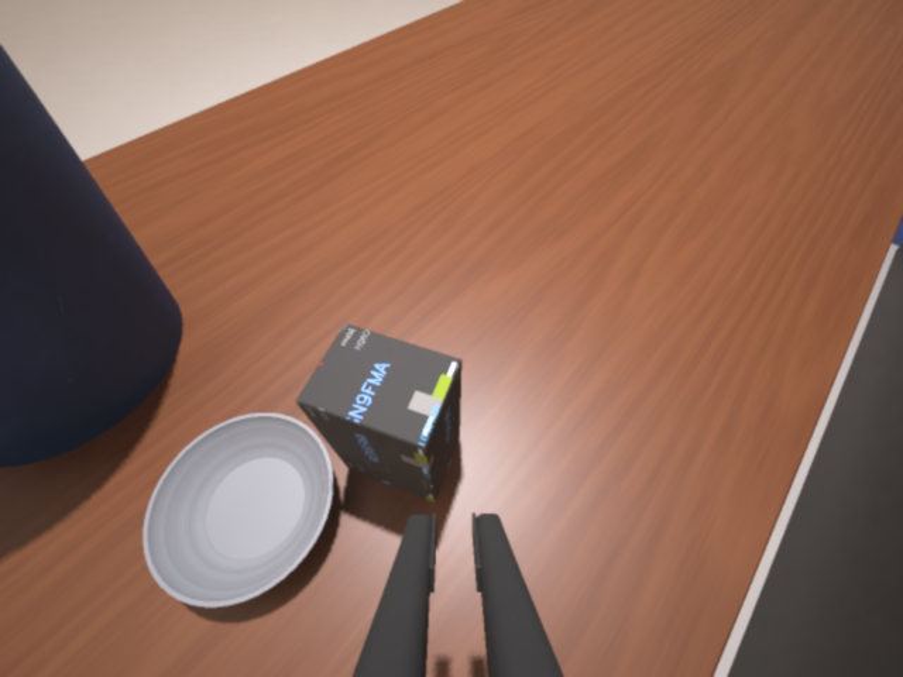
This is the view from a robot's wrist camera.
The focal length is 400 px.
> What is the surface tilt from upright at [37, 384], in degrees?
7 degrees
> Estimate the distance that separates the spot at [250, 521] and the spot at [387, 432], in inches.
5.4 in
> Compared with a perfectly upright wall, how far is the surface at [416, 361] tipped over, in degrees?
90 degrees
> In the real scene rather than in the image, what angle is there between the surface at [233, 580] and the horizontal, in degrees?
42 degrees
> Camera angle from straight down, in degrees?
34 degrees
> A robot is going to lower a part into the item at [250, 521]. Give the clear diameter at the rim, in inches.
3.9 in
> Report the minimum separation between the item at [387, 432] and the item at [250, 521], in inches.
0.2 in
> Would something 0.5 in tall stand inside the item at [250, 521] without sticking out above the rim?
yes
